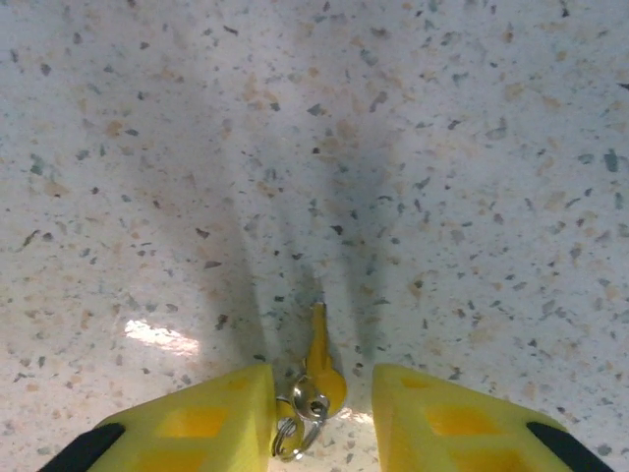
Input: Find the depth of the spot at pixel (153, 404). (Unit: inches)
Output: 2.8 in
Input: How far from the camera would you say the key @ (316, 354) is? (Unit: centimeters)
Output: 9.3 cm
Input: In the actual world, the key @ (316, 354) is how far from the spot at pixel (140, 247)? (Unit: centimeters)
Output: 4.9 cm
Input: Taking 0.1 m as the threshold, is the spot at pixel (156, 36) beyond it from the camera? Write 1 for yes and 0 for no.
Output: 0
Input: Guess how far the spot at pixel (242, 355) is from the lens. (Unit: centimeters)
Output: 9.4 cm
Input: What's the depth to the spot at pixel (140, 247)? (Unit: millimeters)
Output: 89 mm
